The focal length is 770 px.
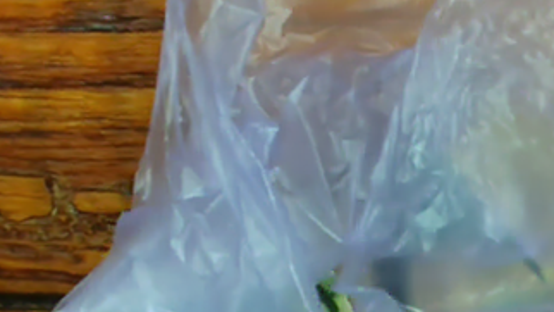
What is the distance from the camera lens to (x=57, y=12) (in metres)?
0.382

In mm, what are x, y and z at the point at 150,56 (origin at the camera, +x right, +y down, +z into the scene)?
(-60, -48, 379)

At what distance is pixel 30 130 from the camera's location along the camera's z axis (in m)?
0.381

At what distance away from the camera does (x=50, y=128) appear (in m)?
0.380

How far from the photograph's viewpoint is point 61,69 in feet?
1.250

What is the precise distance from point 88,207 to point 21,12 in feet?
0.319

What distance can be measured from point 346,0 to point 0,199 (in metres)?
0.189

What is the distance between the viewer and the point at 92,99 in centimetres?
38.0

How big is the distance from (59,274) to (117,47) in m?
0.112

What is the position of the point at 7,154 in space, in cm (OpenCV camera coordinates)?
(-12.7, -0.1, 38.1)

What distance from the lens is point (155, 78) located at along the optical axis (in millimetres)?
379

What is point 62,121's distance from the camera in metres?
0.380

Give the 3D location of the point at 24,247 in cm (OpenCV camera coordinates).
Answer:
(-11.9, 4.3, 37.9)

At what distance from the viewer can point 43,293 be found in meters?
0.378

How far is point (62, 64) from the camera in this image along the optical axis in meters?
0.381
